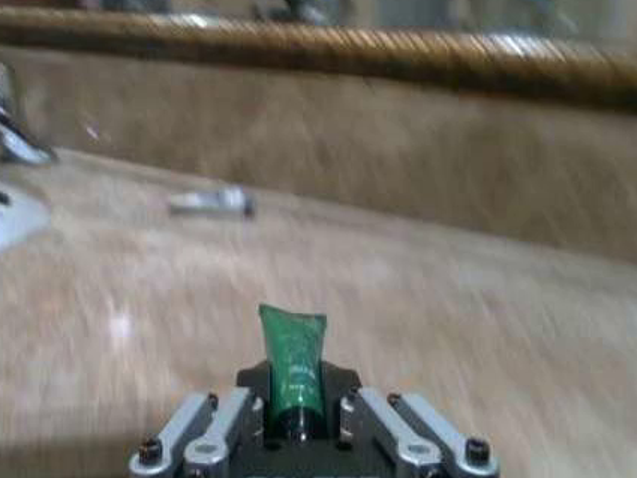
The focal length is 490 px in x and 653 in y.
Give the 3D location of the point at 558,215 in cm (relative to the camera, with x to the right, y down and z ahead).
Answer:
(27.2, -2.1, 58.5)

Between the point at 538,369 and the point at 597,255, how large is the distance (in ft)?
0.776

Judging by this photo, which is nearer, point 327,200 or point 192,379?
point 192,379

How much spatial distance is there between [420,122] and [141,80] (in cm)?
41.4

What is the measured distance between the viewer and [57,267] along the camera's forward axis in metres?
0.463

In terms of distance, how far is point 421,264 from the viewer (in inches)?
21.53

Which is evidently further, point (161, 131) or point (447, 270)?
point (161, 131)

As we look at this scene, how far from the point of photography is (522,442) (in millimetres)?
331

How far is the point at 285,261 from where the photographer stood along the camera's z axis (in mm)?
521

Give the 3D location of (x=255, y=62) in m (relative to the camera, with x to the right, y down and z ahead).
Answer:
(-0.087, -0.180, 0.654)

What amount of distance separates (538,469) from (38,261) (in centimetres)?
45.8

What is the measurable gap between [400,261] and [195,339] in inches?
9.88

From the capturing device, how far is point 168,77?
70.1 centimetres

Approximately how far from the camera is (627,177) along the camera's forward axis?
55.5 cm

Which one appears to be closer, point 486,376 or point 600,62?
point 486,376

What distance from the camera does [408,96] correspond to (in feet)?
1.998

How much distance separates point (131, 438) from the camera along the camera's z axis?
0.301 metres

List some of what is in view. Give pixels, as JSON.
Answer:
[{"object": "green packet", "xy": [293, 360]}]
